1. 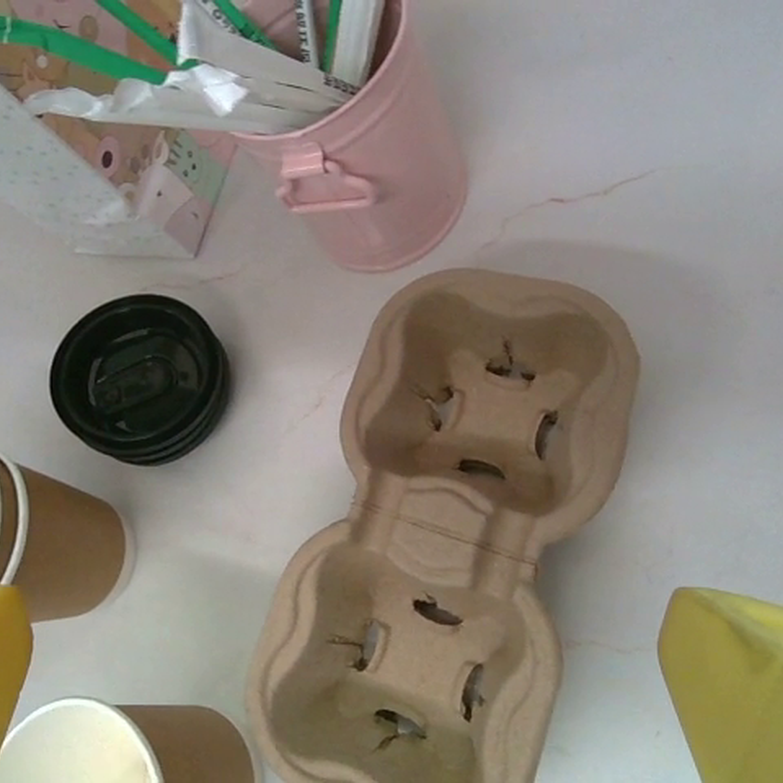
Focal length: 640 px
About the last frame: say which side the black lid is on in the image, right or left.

left

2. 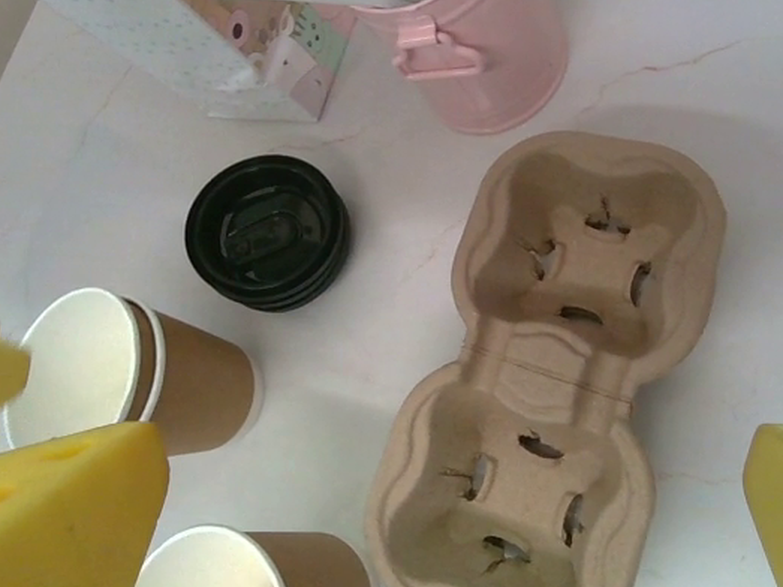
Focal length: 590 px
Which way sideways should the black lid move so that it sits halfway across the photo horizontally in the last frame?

right

